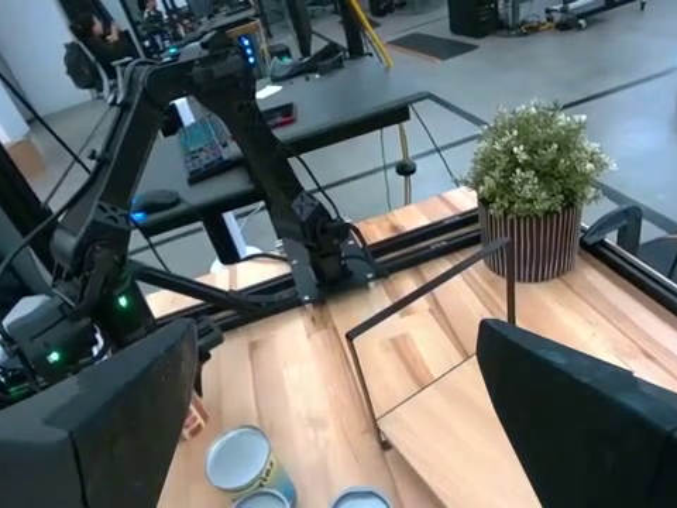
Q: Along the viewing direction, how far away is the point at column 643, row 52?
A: roughly 3690 mm
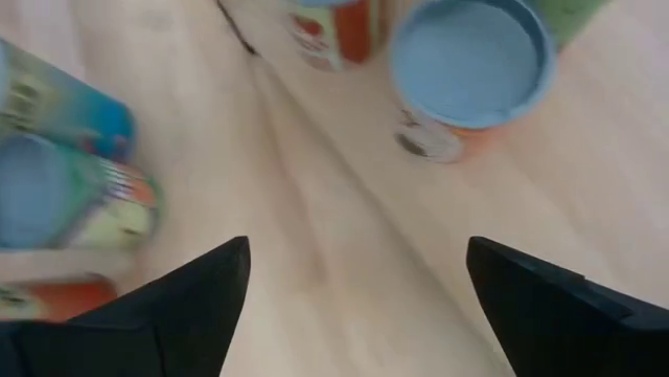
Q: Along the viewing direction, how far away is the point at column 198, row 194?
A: roughly 252 mm
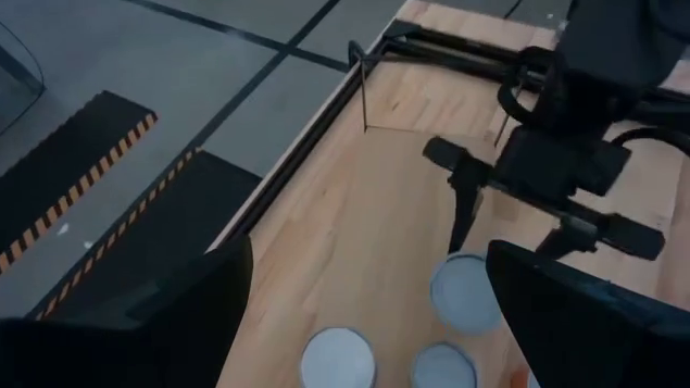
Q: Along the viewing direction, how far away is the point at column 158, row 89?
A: roughly 2070 mm
